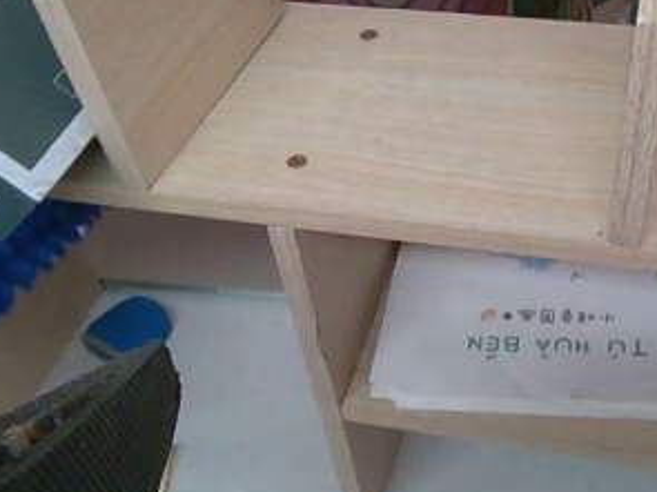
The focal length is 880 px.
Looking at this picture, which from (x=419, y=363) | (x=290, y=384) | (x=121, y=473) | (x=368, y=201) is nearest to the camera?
(x=121, y=473)

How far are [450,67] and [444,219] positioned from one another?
0.323 ft

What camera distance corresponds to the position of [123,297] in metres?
0.673

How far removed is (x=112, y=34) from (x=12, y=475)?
0.248 meters

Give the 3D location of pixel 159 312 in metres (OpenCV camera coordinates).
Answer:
(-0.116, 0.047, 0.639)

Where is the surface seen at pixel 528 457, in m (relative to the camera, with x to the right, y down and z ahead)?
(0.121, 0.128, 0.520)

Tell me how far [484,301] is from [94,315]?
13.27 inches

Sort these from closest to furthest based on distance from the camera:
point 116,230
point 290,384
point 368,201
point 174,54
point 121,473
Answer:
point 121,473 < point 368,201 < point 174,54 < point 290,384 < point 116,230

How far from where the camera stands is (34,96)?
33.1 centimetres

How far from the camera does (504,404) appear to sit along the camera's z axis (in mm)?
394

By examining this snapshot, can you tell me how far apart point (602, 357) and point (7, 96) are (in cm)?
26.8

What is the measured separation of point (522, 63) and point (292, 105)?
10.2 centimetres

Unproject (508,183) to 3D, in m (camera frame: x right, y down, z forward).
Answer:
(0.068, -0.023, 0.326)

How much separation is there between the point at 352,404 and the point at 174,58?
17.5 centimetres

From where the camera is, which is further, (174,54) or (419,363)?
(419,363)

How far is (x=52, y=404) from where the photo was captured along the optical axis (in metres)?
0.118

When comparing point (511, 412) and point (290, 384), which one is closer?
point (511, 412)

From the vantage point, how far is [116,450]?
0.422 feet

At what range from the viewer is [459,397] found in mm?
401

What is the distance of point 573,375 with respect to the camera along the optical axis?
39.4 centimetres

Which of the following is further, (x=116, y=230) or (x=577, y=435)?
(x=116, y=230)

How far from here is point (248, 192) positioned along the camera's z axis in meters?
0.345

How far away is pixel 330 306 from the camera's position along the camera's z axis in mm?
390
